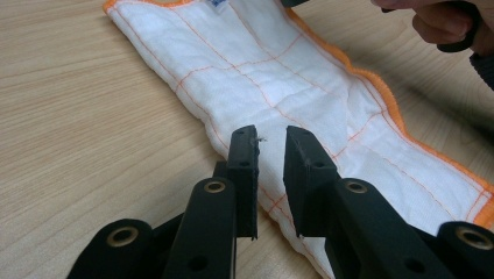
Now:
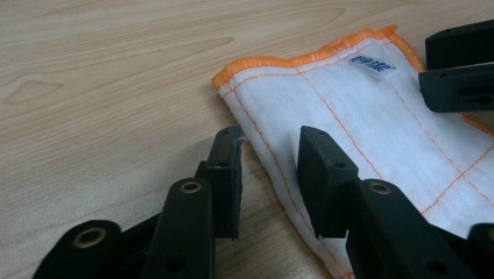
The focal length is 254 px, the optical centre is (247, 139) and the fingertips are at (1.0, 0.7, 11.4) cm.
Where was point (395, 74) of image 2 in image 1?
[228, 8]
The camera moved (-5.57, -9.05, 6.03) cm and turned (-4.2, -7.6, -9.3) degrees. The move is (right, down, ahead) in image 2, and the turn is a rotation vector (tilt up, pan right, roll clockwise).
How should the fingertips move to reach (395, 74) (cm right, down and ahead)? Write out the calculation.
Match in image 1: (228, 8)
Lens distortion: small
With the camera's turn undone = (228, 8) rotated by (4.2, 7.6, 9.3) degrees = (286, -16)
Disparity in x = 286 - 395 = -109 px
Pixels from centre = 286 - 247 = 39 px
Depth = (focal length * move right - pixels from centre * move ahead) / disparity = (254 * (-5.57) - 39 * 6.03) / (-109) = (-1414.78 - 235.17) / (-109) = -1649.95 / (-109) = 15.1 cm
Right of the camera ≈ 9.0 cm
Down from the camera ≈ -3.9 cm
Offset = (right, down, depth) - fingertips = (9.0, -3.9, 15.1) - (1.0, 0.7, 11.4) = (8.0, -4.6, 3.7) cm
Between the fingers? no
